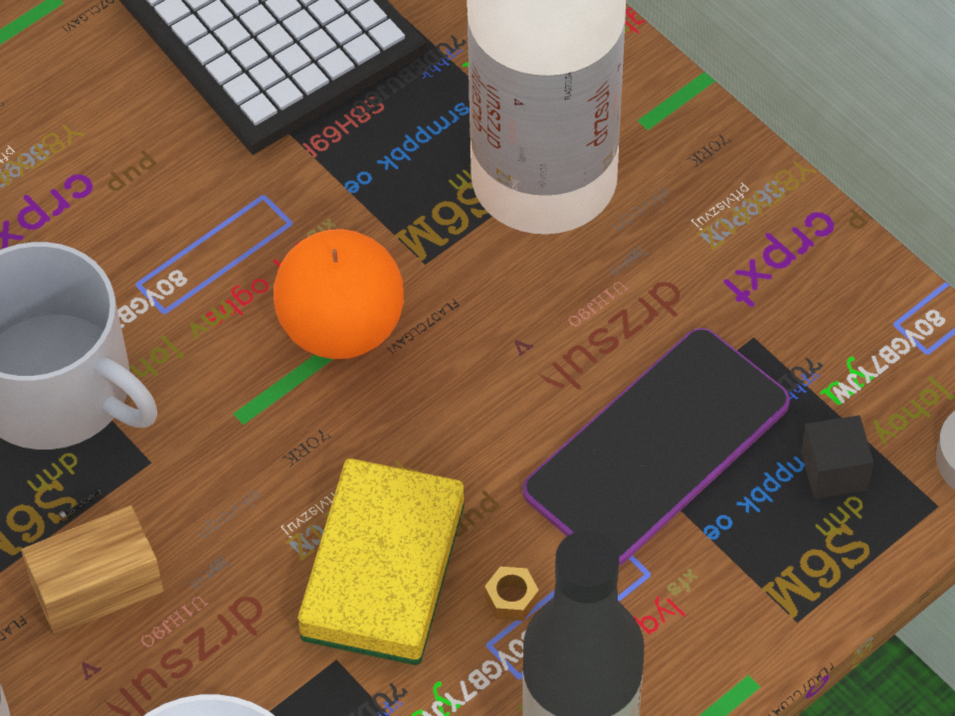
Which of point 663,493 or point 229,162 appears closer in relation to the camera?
point 663,493

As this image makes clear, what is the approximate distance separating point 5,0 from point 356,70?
23.2 cm

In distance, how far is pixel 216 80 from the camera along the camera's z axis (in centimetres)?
182.1

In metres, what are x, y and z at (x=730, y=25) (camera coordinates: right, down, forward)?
(0.177, -0.233, 2.094)

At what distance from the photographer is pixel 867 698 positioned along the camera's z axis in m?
2.452

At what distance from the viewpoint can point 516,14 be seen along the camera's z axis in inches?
63.20

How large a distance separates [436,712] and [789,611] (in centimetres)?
20.2

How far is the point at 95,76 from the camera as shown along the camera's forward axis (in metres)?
1.843

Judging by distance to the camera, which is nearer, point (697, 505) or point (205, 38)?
point (697, 505)

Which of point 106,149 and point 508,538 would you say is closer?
point 508,538

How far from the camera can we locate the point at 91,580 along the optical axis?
1614mm

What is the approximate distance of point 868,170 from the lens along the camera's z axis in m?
2.060

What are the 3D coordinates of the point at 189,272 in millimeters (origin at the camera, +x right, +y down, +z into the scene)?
(-170, -50, 1765)

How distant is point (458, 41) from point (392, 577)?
15.35 inches

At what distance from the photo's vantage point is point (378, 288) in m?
1.687

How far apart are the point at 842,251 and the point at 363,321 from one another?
29.4 cm

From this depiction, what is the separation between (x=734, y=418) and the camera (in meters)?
1.699
